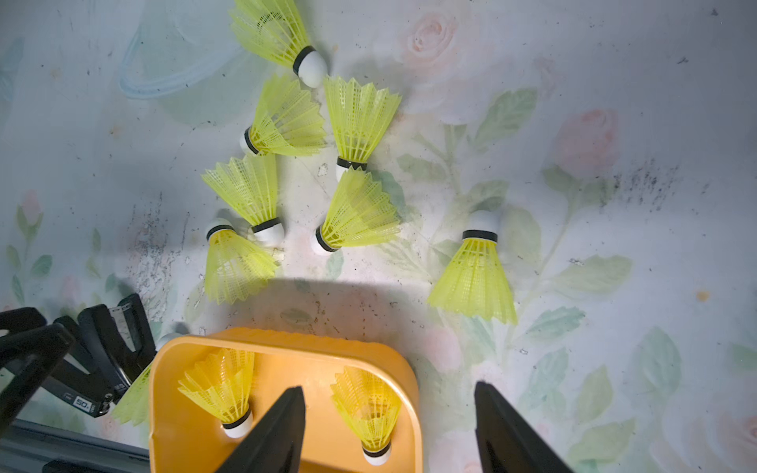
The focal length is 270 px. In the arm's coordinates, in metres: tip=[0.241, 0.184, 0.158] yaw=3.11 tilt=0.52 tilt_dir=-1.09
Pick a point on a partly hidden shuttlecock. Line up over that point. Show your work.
Partly hidden shuttlecock: at (217, 383)
Where the gripper would land: (427, 302)
Error right in the image ≈ -0.191 m
Error up in the image ≈ -0.076 m
Image right, in the arm's axes = (cos(yaw), sin(yaw)) = (cos(3.11), sin(3.11)) = (-1.000, 0.032)
Image up, in the arm's axes = (-sin(yaw), cos(yaw)) = (-0.032, -1.000)
Move = error right × image right + error up × image up = -0.191 × (-1.000, 0.032) + (-0.076) × (-0.032, -1.000) = (0.193, 0.070) m
Target = tip + move = (0.241, 0.184) + (0.193, 0.070) = (0.434, 0.254) m
Distance to move = √(0.193² + 0.070²) = 0.205 m
Already lined up (within 0.02 m)? 0.205 ≥ 0.02, so no
